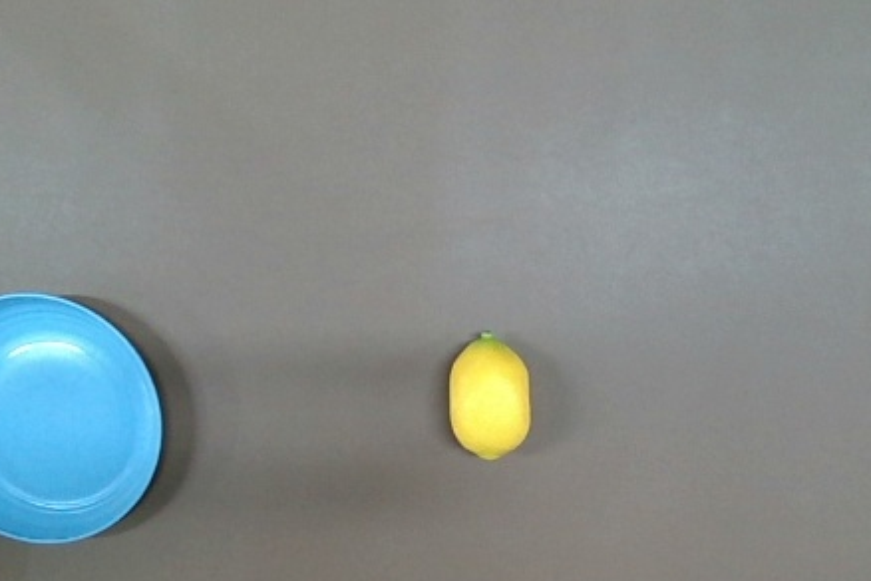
the lemon seen at x=488, y=373 width, estimated: 5.6 centimetres.
range to the blue plate seen at x=36, y=418: 60.3 centimetres.
the lemon seen at x=488, y=373 distance from the blue plate seen at x=36, y=418: 36.3 centimetres.
the lemon seen at x=488, y=373 span: 9.1 centimetres.
the lemon seen at x=488, y=373 depth estimate: 53.9 centimetres.
